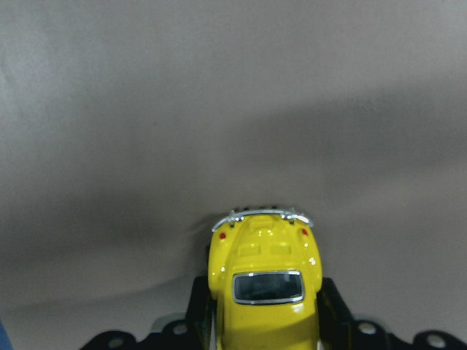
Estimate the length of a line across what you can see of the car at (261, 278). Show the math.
Real size ≈ 4.6 cm
Edges: (208, 278), (322, 278)
Size in the image = 322 − 208 = 114 px
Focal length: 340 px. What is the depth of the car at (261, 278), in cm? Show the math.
Distance from the camera = focal length × real size / size in the image = 340 × 4.6 / 114 = 13.7 cm
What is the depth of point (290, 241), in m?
0.138
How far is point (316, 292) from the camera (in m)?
0.135
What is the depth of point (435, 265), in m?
0.160
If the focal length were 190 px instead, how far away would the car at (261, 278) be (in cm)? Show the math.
Distance from the camera = focal length × real size / size in the image = 190 × 4.6 / 114 = 7.7 cm
